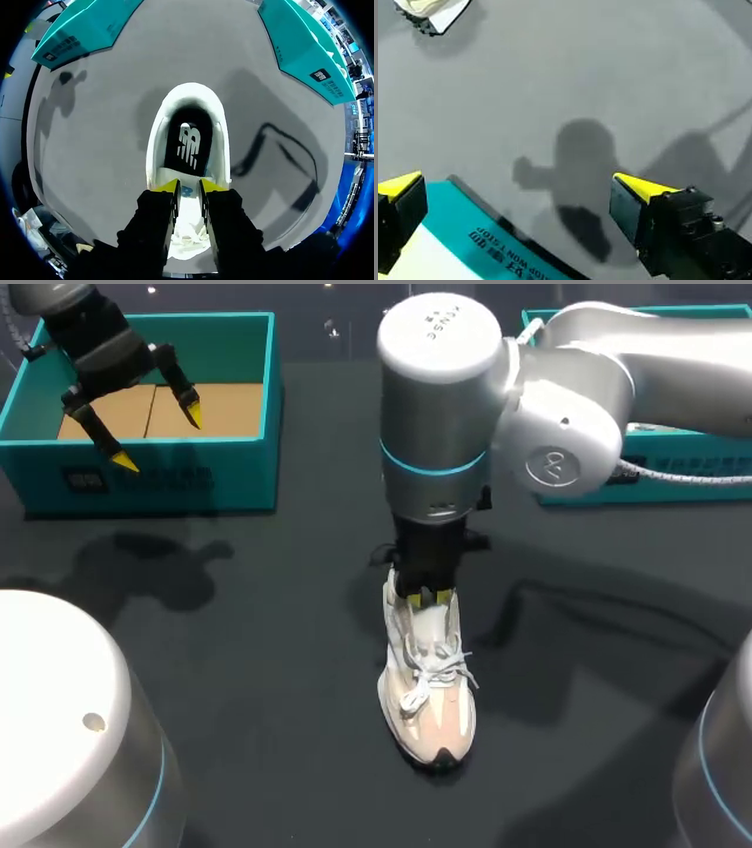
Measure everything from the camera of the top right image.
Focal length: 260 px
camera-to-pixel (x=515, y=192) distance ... 32.4 cm
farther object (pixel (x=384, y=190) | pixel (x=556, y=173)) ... pixel (x=556, y=173)
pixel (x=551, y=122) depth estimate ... 33.2 cm
